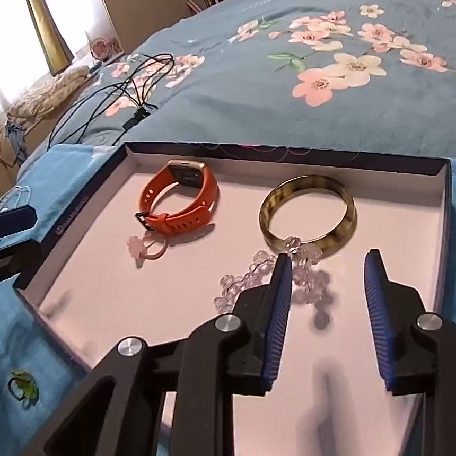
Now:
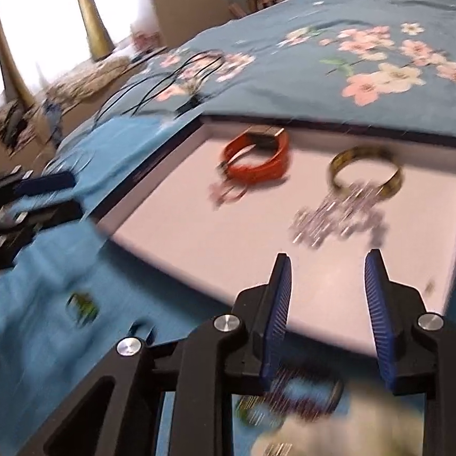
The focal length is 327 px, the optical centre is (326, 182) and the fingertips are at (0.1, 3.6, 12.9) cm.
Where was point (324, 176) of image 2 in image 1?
[258, 220]
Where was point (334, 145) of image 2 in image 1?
[270, 175]
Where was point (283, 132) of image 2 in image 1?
[206, 165]
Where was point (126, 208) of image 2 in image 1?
[53, 269]
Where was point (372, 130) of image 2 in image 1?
[315, 153]
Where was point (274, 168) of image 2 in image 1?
[197, 214]
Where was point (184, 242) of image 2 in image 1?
[106, 315]
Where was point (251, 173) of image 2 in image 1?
[171, 222]
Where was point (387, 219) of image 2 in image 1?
[335, 284]
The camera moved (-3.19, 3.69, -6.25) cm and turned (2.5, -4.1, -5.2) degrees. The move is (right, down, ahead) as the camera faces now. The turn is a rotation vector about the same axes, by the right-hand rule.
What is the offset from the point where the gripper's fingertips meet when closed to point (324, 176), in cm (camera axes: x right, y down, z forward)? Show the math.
In image 1: (258, 220)
Lens distortion: small
Without the rotation = (258, 220) rotated by (-2.5, 4.1, 5.2) degrees = (278, 229)
Shift in y = 229 - 176 = 53 px
Pixels from centre = 229 - 182 = 47 px
Depth = (focal length * move down - pixels from centre * move ahead) / shift = (327 * 3.69 - 47 * (-6.25)) / 53 = (1206.63 - (-293.75)) / 53 = 1500.38 / 53 = 28.3 cm
Right of the camera = (x - centre x) * depth / focal length = (324 - 326) * 28.3 / 327 = -0.2 cm
Down from the camera = (y - centre y) * depth / focal length = (176 - 182) * 28.3 / 327 = -0.5 cm
From the fingertips = (right, down, depth) - fingertips = (-0.2, -0.5, 28.3) - (0.1, 3.6, 12.9) = (-0.3, -4.1, 15.4) cm
Between the fingers? no
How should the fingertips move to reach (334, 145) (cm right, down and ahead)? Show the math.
In image 1: (270, 175)
Lens distortion: small
Without the rotation = (270, 175) rotated by (-2.5, 4.1, 5.2) degrees = (294, 185)
Shift in x = 294 - 334 = -40 px
Pixels from centre = 294 - 326 = -32 px
Depth = (focal length * move right - pixels from centre * move ahead) / shift = (327 * (-3.19) - (-32) * (-6.25)) / (-40) = (-1043.13 - 200) / (-40) = -1243.13 / (-40) = 31.1 cm
Right of the camera = (x - centre x) * depth / focal length = (334 - 326) * 31.1 / 327 = 0.8 cm
Down from the camera = (y - centre y) * depth / focal length = (145 - 182) * 31.1 / 327 = -3.5 cm
From the fingertips = (right, down, depth) - fingertips = (0.8, -3.5, 31.1) - (0.1, 3.6, 12.9) = (0.7, -7.1, 18.2) cm
Between the fingers? no
